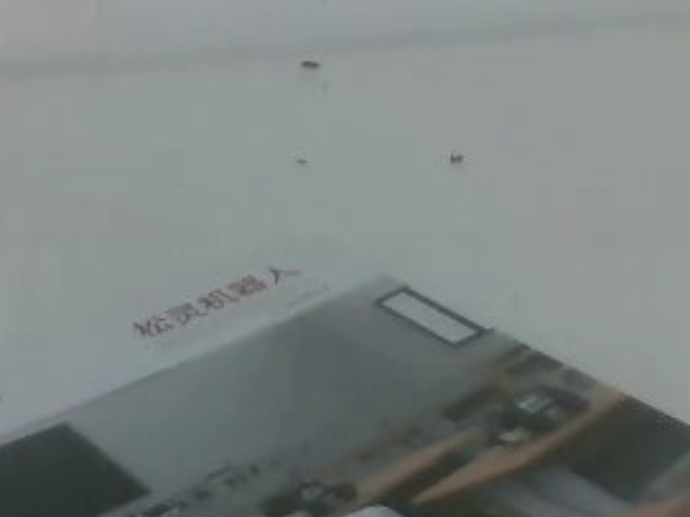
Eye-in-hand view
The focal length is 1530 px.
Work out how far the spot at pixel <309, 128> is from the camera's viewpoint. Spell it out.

Six hundred ninety-two millimetres

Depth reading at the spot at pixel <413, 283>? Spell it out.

Five hundred forty-nine millimetres

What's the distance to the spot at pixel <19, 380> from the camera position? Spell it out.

Five hundred three millimetres

